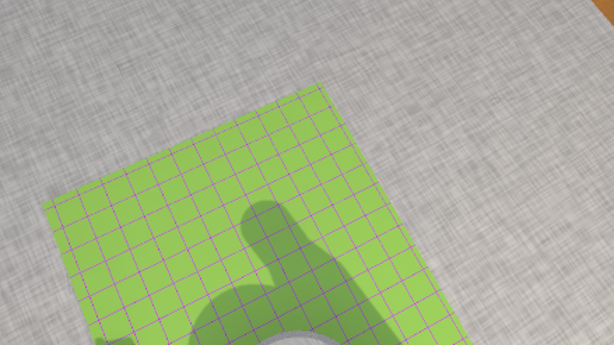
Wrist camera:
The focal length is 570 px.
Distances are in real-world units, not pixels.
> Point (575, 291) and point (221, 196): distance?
About 9.9 inches
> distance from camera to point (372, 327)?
About 14.6 inches
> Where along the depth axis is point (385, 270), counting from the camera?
About 15.1 inches
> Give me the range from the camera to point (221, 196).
About 15.6 inches
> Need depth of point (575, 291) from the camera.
About 15.1 inches
